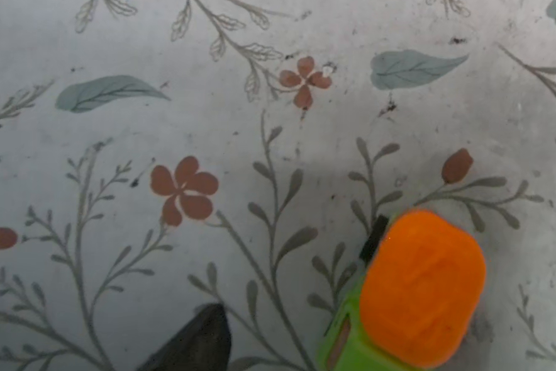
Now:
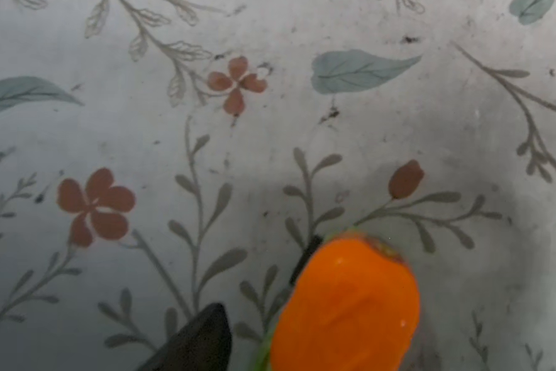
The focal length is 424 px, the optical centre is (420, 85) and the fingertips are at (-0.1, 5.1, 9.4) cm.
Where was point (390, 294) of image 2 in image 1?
[462, 257]
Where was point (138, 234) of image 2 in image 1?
[221, 214]
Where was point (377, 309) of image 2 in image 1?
[451, 269]
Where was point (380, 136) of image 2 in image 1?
[433, 127]
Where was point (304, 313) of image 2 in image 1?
[390, 273]
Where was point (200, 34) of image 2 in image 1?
[271, 36]
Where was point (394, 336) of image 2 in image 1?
[467, 292]
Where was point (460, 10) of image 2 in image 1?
[502, 14]
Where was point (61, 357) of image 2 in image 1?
[156, 322]
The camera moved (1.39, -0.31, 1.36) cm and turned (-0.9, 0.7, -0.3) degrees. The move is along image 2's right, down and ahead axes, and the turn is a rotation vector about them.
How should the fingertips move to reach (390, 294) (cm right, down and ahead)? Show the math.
In image 1: (462, 257)
Lens distortion: small
Without the rotation = (462, 257) rotated by (0.9, -0.7, 0.3) degrees = (456, 249)
Shift in x = 456 - 390 = 66 px
Pixels from centre = 456 - 420 = 36 px
Depth = (focal length × move right - pixels from centre × move ahead) / shift = (424 × 1.39 - 36 × 1.36) / 66 = (589.36 - 48.96) / 66 = 540.4 / 66 = 8.2 cm
Right of the camera ≈ -0.6 cm
Down from the camera ≈ 3.8 cm
From the fingertips = (right, down, depth) - fingertips = (-0.6, 3.8, 8.2) - (-0.1, 5.1, 9.4) = (-0.5, -1.3, -1.2) cm
Between the fingers? maybe
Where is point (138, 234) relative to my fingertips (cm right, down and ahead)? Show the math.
In image 1: (221, 214)
Lens distortion: small
Without the rotation = (221, 214) rotated by (0.9, -0.7, 0.3) degrees = (215, 206)
Shift in x = 215 - 138 = 77 px
Pixels from centre = 215 - 420 = -205 px
Depth = (focal length × move right - pixels from centre × move ahead) / shift = (424 × 1.39 - (-205) × 1.36) / 77 = (589.36 - (-278.8)) / 77 = 868.16 / 77 = 11.3 cm
Right of the camera ≈ -7.5 cm
Down from the camera ≈ 3.7 cm
From the fingertips = (right, down, depth) - fingertips = (-7.5, 3.7, 11.3) - (-0.1, 5.1, 9.4) = (-7.4, -1.4, 1.9) cm
Between the fingers? no
